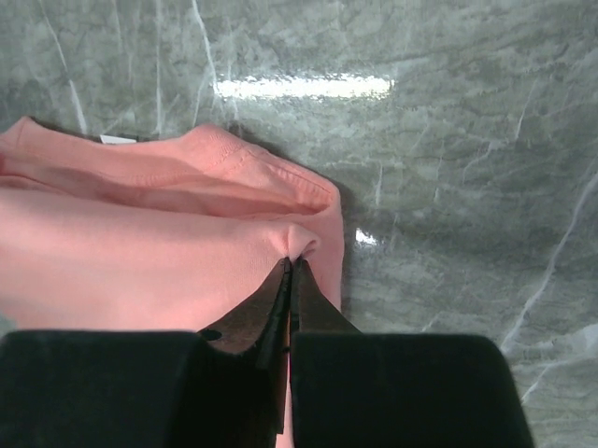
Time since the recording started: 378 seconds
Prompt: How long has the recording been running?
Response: 378 seconds

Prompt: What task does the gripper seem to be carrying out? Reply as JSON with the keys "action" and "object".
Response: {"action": "gripping or folding", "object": "pink cloth"}

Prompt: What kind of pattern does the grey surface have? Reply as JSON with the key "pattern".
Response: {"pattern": "marbled, with pale veins"}

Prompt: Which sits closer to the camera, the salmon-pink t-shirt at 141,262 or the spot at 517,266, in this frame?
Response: The spot at 517,266

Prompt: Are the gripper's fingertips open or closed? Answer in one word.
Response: Closed

